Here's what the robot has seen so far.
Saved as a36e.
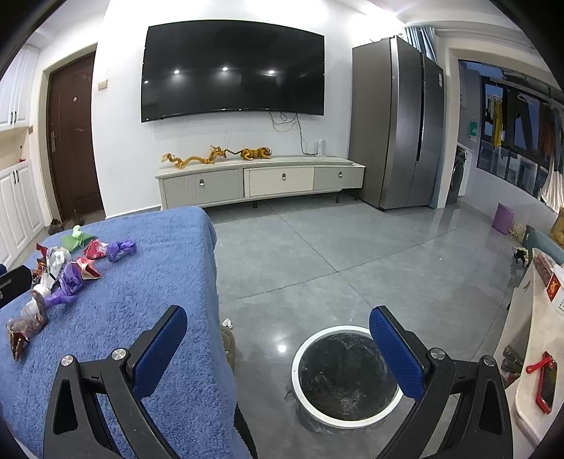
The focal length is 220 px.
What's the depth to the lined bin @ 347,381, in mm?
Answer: 497 mm.
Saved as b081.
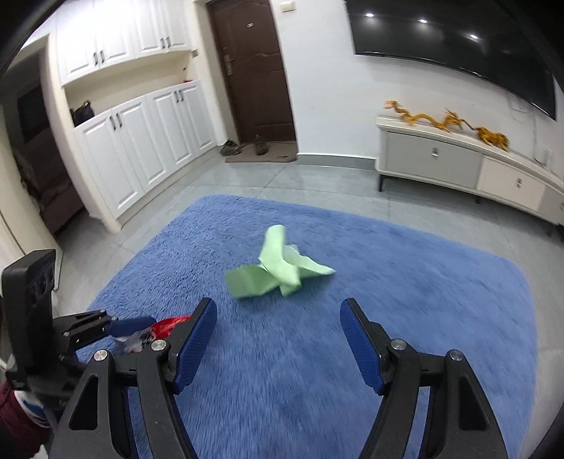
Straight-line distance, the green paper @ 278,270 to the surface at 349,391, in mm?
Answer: 119 mm.
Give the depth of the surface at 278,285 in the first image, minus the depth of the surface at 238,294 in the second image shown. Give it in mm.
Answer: 794 mm.
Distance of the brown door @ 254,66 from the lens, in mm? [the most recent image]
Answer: 1623 mm.
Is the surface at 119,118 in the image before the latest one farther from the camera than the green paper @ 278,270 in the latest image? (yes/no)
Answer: Yes.
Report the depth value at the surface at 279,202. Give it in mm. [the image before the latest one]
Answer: 1969 mm.
